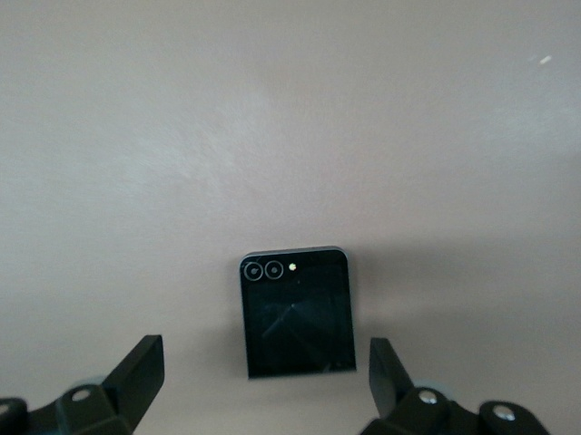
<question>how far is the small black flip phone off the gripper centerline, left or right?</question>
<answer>Right by 1.4 cm.</answer>
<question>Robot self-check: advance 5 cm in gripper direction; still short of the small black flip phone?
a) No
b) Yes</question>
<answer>b) Yes</answer>
